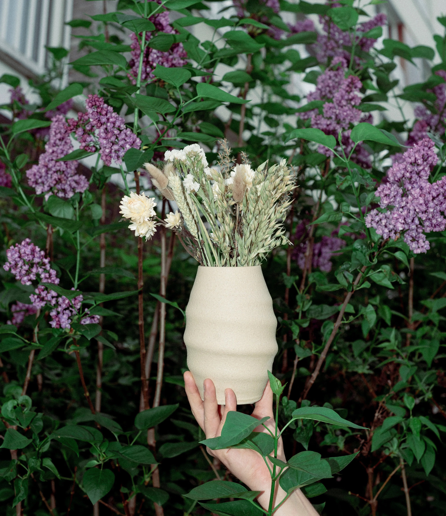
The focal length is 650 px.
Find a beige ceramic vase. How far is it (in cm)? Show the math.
Location: (230, 331)
Opposite edges: (226, 267), (237, 403)
Span in the image = √((237 − 226)² + (403 − 267)²) = 136 px
True span ≈ 16.1 cm
Depth = focal length × true span / span in the image = 650 × 16.1 / 136 = 76.9 cm
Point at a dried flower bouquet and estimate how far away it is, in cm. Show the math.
Location: (225, 205)
Opposite edges: (144, 165), (287, 239)
Span in the image = √((287 − 144)² + (239 − 165)²) = 161 px
True span ≈ 19.3 cm
Depth = focal length × true span / span in the image = 650 × 19.3 / 161 = 77.9 cm
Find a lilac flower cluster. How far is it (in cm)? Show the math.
Location: (411, 199)
Opposite edges: (404, 241), (424, 139)
Span in the image = √((424 − 404)² + (241 − 139)²) = 104 px
True span ≈ 13.4 cm
Depth = focal length × true span / span in the image = 650 × 13.4 / 104 = 83.8 cm
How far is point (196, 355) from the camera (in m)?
0.782
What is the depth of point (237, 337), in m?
0.757
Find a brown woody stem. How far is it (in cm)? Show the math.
Location: (330, 338)
Opposite edges: (300, 401), (364, 265)
Span in the image = √((364 − 300)² + (401 − 265)²) = 150 px
True span ≈ 22.2 cm
Depth = focal length × true span / span in the image = 650 × 22.2 / 150 = 96.2 cm
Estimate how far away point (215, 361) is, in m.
0.766
